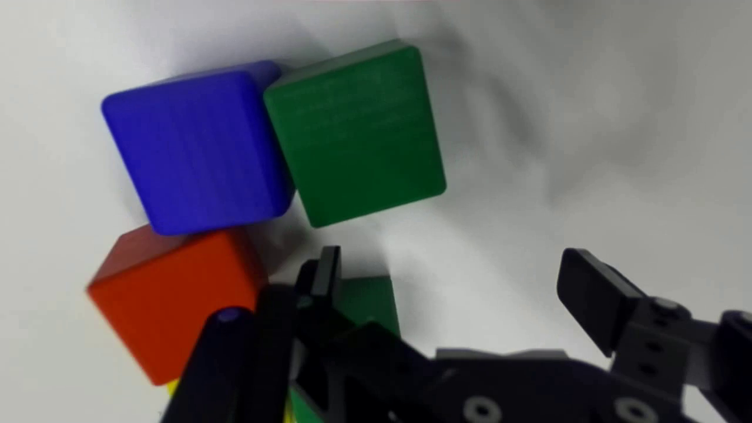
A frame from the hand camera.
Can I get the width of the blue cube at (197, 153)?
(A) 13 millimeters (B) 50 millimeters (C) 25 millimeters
B
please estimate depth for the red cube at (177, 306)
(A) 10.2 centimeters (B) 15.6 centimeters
B
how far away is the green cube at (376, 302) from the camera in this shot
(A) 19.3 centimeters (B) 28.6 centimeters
A
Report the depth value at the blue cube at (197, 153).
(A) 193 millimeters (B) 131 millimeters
B
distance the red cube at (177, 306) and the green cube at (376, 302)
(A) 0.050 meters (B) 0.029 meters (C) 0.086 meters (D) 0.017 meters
C
